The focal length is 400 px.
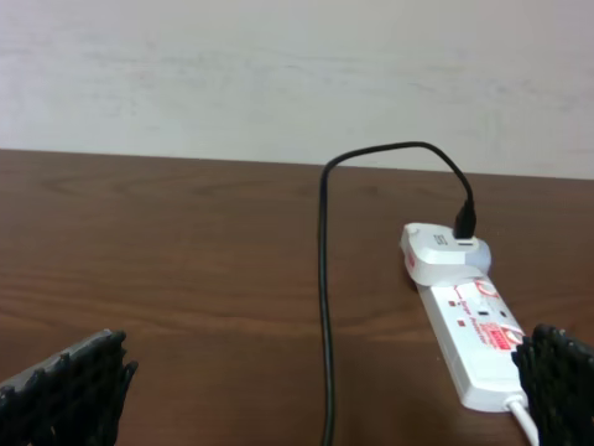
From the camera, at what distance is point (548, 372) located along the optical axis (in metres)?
0.082

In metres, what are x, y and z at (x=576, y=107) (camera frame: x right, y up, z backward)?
(0.424, 0.176, -0.585)

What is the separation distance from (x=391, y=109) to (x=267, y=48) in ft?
0.648

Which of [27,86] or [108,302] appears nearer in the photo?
[108,302]

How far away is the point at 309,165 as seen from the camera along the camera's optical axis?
62.0 centimetres

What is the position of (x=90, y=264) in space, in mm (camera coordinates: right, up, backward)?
(-200, -40, -397)

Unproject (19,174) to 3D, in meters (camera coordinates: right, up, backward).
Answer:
(-0.385, 0.068, -0.569)

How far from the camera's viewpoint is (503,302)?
0.332 m

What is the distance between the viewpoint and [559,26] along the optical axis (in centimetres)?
52.9

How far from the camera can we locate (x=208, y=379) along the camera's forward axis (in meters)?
0.287

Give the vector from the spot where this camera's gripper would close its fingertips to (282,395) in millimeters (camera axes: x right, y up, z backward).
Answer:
(-14, -84, -182)

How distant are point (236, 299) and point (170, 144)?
34.2cm

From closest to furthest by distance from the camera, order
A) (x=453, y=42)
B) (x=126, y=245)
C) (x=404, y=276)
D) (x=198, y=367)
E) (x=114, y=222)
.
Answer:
(x=198, y=367) → (x=404, y=276) → (x=126, y=245) → (x=114, y=222) → (x=453, y=42)

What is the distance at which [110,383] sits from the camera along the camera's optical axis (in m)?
0.086

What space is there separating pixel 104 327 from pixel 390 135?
46.4cm

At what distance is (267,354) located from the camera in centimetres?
30.6

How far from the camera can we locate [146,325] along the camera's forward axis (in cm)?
33.1

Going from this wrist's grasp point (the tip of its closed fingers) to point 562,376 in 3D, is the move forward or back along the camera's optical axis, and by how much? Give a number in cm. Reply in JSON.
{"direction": "back", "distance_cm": 1.7}

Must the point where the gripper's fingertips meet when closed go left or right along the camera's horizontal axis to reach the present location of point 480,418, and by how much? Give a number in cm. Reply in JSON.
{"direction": "right", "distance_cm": 11.9}

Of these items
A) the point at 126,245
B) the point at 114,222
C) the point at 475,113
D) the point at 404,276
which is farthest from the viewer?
the point at 475,113

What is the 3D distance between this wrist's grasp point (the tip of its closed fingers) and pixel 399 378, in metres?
0.222

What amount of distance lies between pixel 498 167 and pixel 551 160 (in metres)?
0.087

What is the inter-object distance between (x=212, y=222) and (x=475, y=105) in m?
0.421

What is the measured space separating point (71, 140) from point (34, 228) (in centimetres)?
21.0

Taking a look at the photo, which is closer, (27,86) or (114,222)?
(114,222)

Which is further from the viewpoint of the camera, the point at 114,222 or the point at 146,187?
the point at 146,187

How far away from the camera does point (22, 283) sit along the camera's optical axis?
37.2 cm
